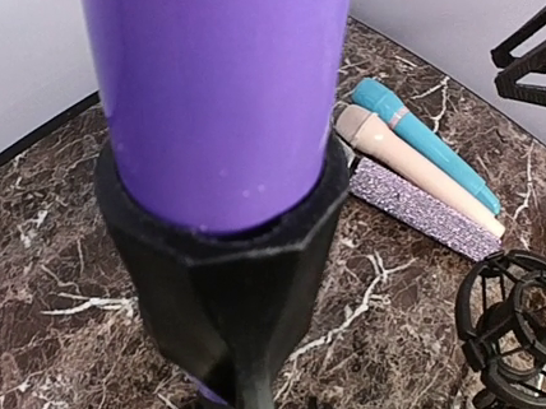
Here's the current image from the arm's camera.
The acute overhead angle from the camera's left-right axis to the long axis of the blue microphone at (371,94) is 42°.
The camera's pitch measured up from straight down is 36°.
